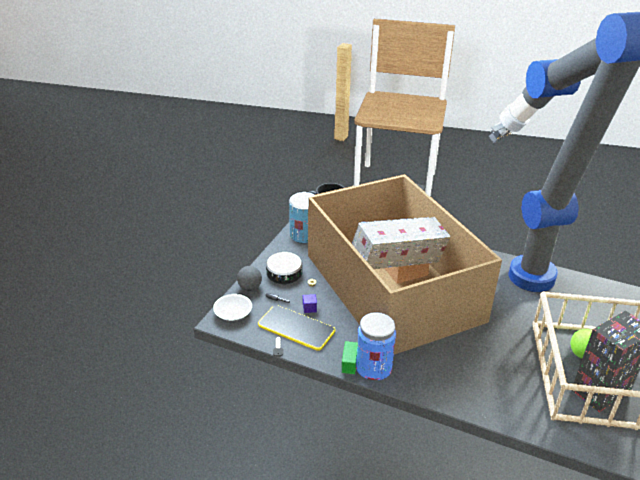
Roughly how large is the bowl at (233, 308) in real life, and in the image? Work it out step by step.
Real span ≈ 7.8 cm
Edge pixels: (214, 308), (250, 308)
Span in pixels = 250 - 214 = 36 px
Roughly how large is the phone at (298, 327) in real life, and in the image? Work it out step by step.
Real span ≈ 15.3 cm
Edge pixels: (265, 314), (328, 340)
Span in pixels = sqrt((328 - 265)^2 + (340 - 314)^2) = 68 px
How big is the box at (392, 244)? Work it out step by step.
Real span ≈ 21.1 cm
Edge pixels: (354, 247), (448, 240)
Span in pixels = sqrt((448 - 354)^2 + (247 - 240)^2) = 94 px
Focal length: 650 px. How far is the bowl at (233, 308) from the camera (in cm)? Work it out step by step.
Distance = focal length * real span / span in pixels = 650 * 7.8 / 36 = 140.8 cm
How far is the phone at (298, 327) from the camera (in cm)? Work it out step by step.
Distance = focal length * real span / span in pixels = 650 * 15.3 / 68 = 146.2 cm
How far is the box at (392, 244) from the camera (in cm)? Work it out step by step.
Distance = focal length * real span / span in pixels = 650 * 21.1 / 94 = 145.9 cm
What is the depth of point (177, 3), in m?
4.21
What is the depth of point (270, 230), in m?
3.25
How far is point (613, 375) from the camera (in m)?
1.15
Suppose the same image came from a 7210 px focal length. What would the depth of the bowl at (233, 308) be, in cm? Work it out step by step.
Distance = focal length * real span / span in pixels = 7210 * 7.8 / 36 = 1562.2 cm
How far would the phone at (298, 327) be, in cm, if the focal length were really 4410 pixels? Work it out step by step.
Distance = focal length * real span / span in pixels = 4410 * 15.3 / 68 = 992.2 cm
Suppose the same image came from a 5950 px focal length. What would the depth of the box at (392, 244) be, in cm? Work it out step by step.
Distance = focal length * real span / span in pixels = 5950 * 21.1 / 94 = 1335.6 cm
